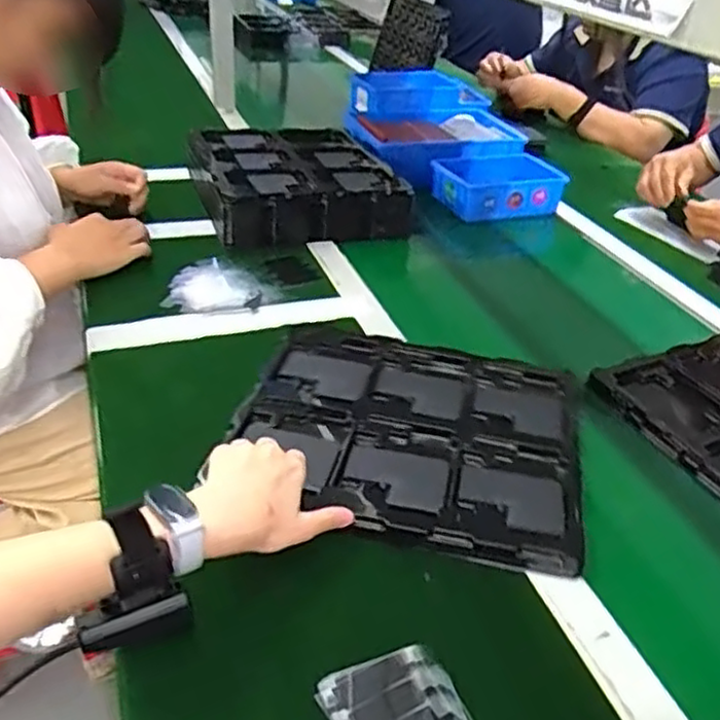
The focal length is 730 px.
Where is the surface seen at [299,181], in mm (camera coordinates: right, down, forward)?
(-89, -266, 1096)

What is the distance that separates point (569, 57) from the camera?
192.0 cm

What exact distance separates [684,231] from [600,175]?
309 millimetres

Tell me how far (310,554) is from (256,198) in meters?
0.601

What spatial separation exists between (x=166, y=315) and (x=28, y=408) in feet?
0.807

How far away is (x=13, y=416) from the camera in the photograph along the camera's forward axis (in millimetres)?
956

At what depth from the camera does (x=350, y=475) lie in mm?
641

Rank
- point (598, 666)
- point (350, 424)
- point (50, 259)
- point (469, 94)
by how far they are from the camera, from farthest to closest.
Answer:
point (469, 94), point (50, 259), point (350, 424), point (598, 666)

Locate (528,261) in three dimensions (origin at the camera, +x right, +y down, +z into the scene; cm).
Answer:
(29.3, -17.1, 126.0)

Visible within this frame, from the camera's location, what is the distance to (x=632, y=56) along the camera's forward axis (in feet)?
5.484

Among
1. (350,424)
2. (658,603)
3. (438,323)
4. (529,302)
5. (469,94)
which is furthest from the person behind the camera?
(469,94)

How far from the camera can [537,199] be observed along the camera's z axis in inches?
48.02

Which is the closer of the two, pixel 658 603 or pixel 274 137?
pixel 658 603

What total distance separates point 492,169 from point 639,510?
815mm

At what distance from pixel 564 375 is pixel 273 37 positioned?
1733 mm

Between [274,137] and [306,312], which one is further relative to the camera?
[274,137]

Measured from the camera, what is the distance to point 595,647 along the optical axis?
522 mm

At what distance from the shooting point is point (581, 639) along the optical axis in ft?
1.723

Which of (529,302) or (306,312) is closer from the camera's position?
(306,312)

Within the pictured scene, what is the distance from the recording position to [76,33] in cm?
88.8

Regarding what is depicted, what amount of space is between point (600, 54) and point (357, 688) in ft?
5.843

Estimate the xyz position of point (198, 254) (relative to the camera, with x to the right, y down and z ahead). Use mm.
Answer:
(-226, -148, 1037)

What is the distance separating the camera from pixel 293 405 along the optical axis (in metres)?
0.717
